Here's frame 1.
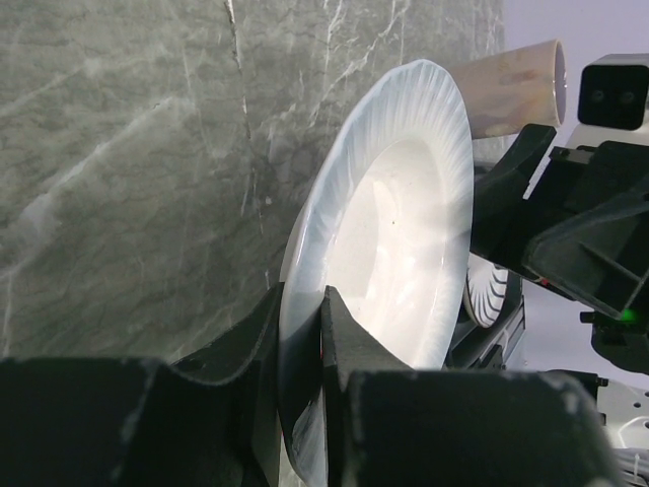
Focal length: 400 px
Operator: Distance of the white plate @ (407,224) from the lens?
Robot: 21.5 cm.
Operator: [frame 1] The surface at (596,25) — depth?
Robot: 61.6 cm.
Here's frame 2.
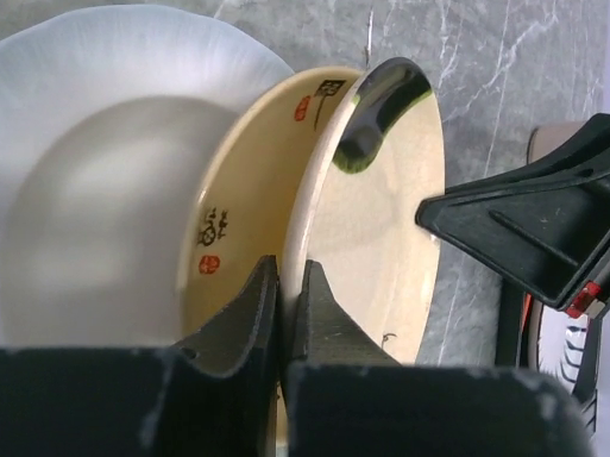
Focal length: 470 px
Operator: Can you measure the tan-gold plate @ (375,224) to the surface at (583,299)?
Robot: 11.0 cm.
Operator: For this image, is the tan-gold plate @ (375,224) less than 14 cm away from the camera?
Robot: No.
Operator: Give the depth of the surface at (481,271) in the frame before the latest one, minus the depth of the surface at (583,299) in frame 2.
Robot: 31.4 cm.
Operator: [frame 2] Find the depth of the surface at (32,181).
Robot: 16.5 cm.
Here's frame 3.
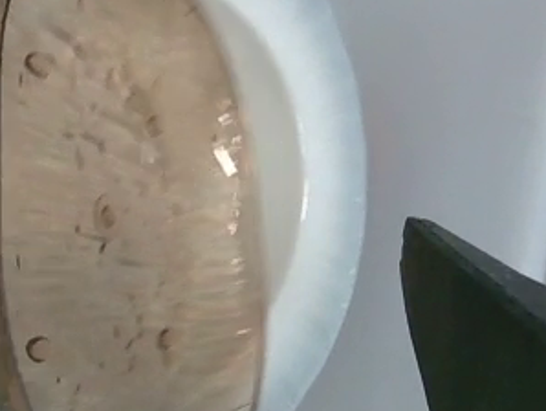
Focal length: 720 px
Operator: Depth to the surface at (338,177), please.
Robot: 26.3 cm.
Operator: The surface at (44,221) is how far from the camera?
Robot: 15.7 cm.
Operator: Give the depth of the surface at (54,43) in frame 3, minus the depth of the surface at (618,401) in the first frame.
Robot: -27.7 cm.
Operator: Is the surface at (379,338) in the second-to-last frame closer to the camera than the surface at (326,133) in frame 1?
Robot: Yes.
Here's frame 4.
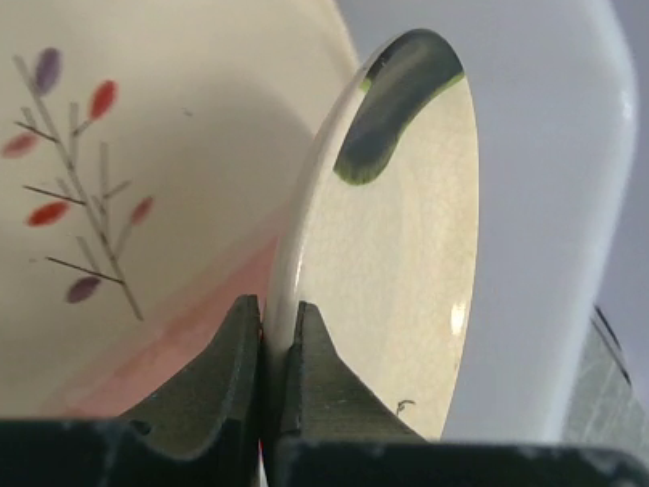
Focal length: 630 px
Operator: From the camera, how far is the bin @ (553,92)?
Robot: 31.2 cm.
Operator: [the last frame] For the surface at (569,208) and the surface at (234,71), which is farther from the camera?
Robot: The surface at (569,208).
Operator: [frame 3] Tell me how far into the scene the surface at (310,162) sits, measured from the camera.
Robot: 25.7 cm.
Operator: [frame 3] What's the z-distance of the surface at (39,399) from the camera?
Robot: 15.2 cm.
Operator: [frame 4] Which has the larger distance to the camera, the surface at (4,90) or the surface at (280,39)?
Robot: The surface at (280,39).
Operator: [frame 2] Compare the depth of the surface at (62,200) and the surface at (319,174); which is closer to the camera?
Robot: The surface at (319,174).
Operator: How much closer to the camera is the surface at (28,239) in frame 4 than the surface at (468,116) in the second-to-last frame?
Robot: 11.0 cm.
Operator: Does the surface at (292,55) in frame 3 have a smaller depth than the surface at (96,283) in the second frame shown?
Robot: No.
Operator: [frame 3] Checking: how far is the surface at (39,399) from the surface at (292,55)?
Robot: 14.3 cm.
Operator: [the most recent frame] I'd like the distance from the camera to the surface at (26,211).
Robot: 18.0 cm.
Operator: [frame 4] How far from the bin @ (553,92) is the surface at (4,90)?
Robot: 24.8 cm.
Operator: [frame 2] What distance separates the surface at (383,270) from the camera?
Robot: 22.2 cm.
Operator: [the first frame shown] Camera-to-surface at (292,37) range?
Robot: 25.8 cm.
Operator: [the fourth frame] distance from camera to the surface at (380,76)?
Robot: 15.0 cm.
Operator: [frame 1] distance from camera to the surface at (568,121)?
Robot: 66.1 cm.
